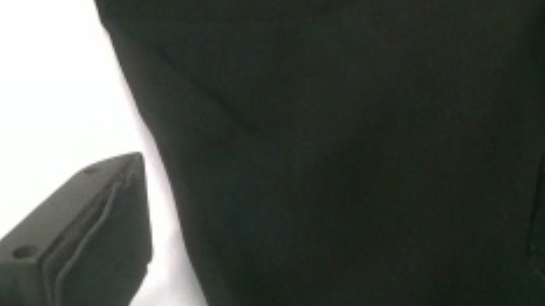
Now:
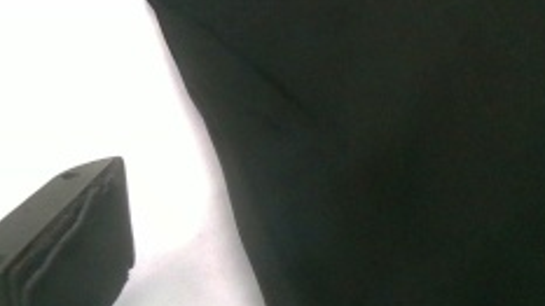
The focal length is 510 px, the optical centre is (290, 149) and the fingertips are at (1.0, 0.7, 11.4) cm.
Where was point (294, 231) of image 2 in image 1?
[240, 244]
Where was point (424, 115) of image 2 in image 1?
[368, 132]
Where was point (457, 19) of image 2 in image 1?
[400, 41]
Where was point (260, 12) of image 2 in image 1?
[212, 35]
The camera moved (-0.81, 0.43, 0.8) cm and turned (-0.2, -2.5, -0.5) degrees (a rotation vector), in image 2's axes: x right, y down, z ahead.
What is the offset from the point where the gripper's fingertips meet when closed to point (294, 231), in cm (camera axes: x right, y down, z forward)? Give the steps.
Same point in image 1: (240, 244)
Lens distortion: small
Corrected for the turn = (240, 244) rotated by (0.2, 2.5, 0.5) degrees = (262, 242)
Shift in x = 262 - 294 = -32 px
Pixels from centre = 262 - 290 = -28 px
Depth = (focal length * move right - pixels from centre * move ahead) / shift = (510 * (-0.81) - (-28) * 0.8) / (-32) = (-413.1 - (-22.4)) / (-32) = -390.7 / (-32) = 12.2 cm
Right of the camera = (x - centre x) * depth / focal length = (294 - 290) * 12.2 / 510 = 0.1 cm
Down from the camera = (y - centre y) * depth / focal length = (231 - 149) * 12.2 / 510 = 2.0 cm
From the fingertips = (right, down, depth) - fingertips = (0.1, 2.0, 12.2) - (1.0, 0.7, 11.4) = (-0.9, 1.3, 0.8) cm
Between the fingers? maybe
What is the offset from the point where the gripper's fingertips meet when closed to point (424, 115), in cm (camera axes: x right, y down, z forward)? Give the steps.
Same point in image 1: (368, 132)
Lens distortion: small
Corrected for the turn = (368, 132) rotated by (0.2, 2.5, 0.5) degrees = (391, 131)
Shift in x = 391 - 424 = -33 px
Pixels from centre = 391 - 290 = 101 px
Depth = (focal length * move right - pixels from centre * move ahead) / shift = (510 * (-0.81) - 101 * 0.8) / (-33) = (-413.1 - 80.8) / (-33) = -493.9 / (-33) = 15.0 cm
Right of the camera = (x - centre x) * depth / focal length = (424 - 290) * 15.0 / 510 = 3.9 cm
Down from the camera = (y - centre y) * depth / focal length = (115 - 149) * 15.0 / 510 = -1.0 cm
From the fingertips = (right, down, depth) - fingertips = (3.9, -1.0, 15.0) - (1.0, 0.7, 11.4) = (2.9, -1.7, 3.6) cm
Between the fingers? no
